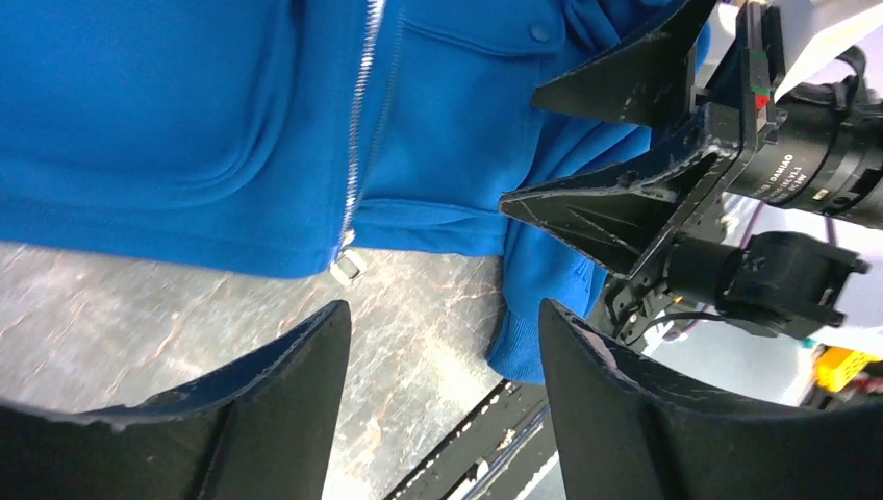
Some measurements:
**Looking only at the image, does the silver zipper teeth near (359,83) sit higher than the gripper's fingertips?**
Yes.

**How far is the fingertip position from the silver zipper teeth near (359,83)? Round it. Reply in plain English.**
Distance is 14 cm.

